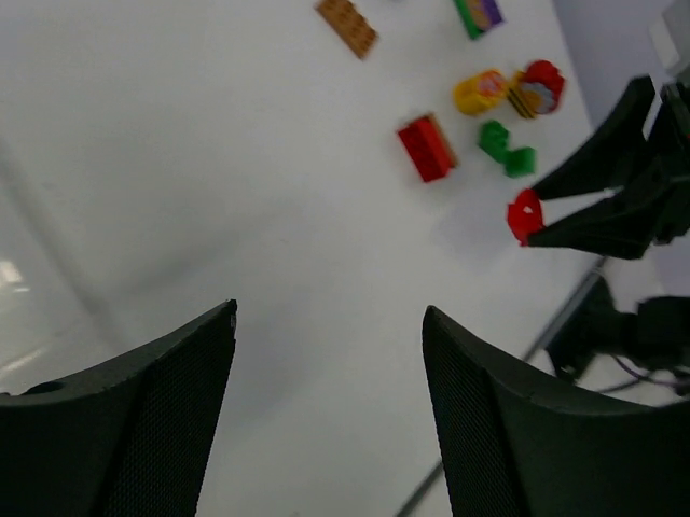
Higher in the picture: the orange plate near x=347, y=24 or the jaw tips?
The orange plate near x=347, y=24.
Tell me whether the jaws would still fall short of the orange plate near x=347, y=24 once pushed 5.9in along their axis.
Yes.
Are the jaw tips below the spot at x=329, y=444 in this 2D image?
No.
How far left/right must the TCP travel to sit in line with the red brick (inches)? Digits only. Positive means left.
-3.4
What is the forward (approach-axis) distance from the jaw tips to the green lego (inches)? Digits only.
14.0
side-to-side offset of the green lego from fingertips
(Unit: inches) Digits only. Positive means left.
-7.8
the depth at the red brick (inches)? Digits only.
16.5
